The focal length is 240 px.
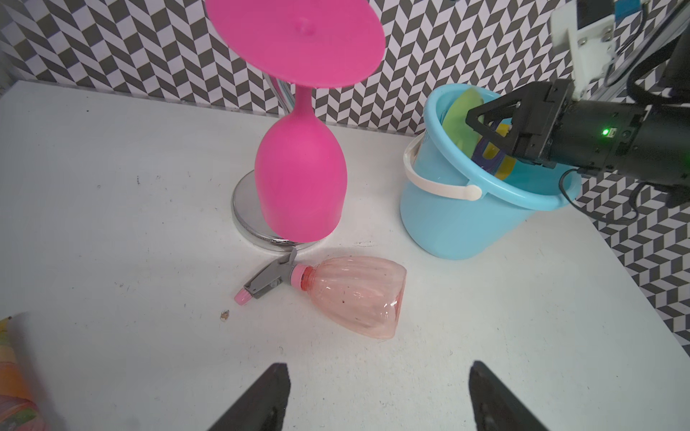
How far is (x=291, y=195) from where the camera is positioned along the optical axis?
0.623 feet

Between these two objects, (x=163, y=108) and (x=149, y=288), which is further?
(x=163, y=108)

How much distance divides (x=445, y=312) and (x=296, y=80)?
352 mm

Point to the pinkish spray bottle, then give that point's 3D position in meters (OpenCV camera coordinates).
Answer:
(354, 299), at (-0.004, 0.077, 0.270)

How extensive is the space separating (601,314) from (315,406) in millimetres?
520

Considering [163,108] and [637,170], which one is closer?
[637,170]

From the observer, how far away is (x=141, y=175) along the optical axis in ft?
1.17

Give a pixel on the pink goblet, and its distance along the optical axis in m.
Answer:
(299, 178), 0.181 m

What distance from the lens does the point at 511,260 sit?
0.46m

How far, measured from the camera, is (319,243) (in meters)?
0.37

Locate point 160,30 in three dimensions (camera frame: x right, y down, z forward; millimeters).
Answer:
(-317, -291, 385)

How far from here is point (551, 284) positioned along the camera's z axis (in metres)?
0.45

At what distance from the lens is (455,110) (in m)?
0.34

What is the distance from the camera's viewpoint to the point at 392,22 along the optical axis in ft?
1.44

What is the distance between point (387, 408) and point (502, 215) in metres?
0.25

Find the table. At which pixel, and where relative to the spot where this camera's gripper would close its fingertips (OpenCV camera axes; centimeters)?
[112, 167], offset (-36.1, -12.9, 25.7)

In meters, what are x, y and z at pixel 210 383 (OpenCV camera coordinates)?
(-0.155, 0.154, 0.250)

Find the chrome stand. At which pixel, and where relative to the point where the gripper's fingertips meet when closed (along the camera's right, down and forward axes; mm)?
[247, 219], offset (-159, -57, 247)

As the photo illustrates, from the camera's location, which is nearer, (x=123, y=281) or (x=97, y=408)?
(x=97, y=408)

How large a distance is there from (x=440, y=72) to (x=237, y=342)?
0.59 m

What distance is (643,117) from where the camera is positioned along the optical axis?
0.671ft
